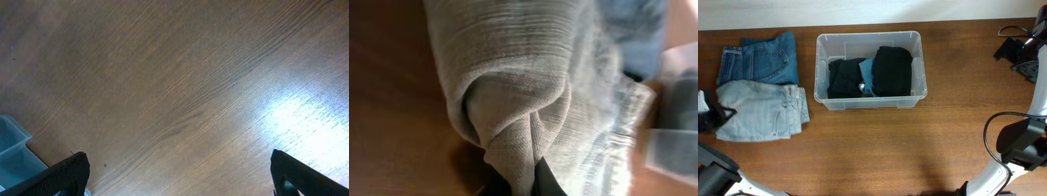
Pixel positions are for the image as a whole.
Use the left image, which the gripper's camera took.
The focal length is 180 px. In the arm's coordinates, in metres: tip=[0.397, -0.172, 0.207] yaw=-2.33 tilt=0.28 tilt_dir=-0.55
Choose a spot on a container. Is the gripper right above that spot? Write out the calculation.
Container: pixel (13, 147)
Spot straight below the gripper: (180, 98)
Gap right in the picture ~ -0.314 m
Gap up in the picture ~ -0.099 m
Picture right, in the arm's axes = (cos(yaw), sin(yaw)) = (cos(-2.33), sin(-2.33)) = (-0.688, -0.725)
Picture up, in the arm's axes = (-sin(yaw), cos(yaw)) = (0.725, -0.688)
Move = gap right * picture right + gap up * picture up = -0.314 * (-0.688, -0.725) + (-0.099) * (0.725, -0.688) = (0.144, 0.296) m
Goal = tip + move = (0.397, -0.172) + (0.144, 0.296) = (0.541, 0.124) m
Distance to move = sqrt(0.144**2 + 0.296**2) = 0.329 m
Lined up (within 0.02 m)? 0.329 >= 0.02, so no
